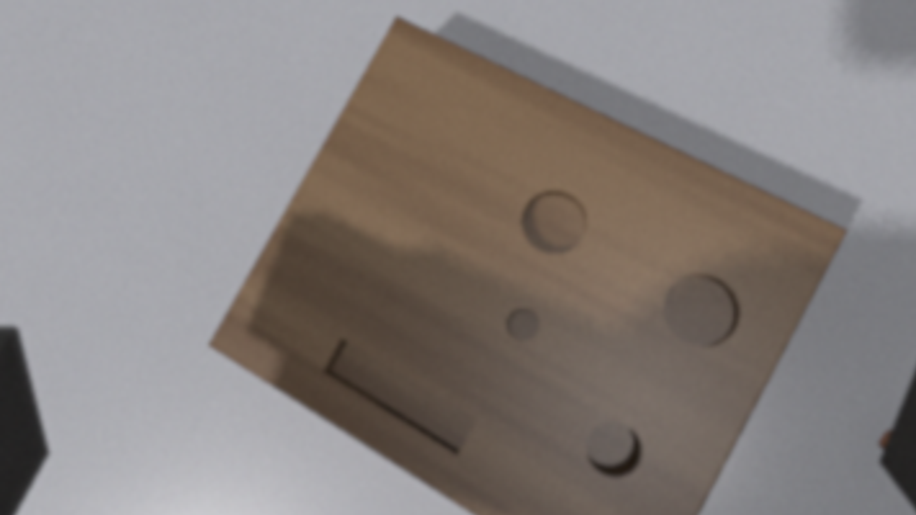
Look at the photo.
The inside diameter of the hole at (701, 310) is 1.1 cm.
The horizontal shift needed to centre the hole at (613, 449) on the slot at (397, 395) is 3.5 cm.
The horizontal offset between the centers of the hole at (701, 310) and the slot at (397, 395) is 5.0 cm.
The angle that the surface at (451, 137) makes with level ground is 0°.
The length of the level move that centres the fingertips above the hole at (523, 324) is 1.1 cm.
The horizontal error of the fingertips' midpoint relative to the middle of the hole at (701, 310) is 3.6 cm.
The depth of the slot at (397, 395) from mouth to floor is 0.6 cm.
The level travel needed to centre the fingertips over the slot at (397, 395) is 1.5 cm.
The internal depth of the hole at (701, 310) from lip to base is 0.4 cm.
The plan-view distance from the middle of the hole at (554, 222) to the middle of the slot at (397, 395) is 3.9 cm.
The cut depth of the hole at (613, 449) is 1.2 cm.
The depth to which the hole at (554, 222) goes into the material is 0.4 cm.
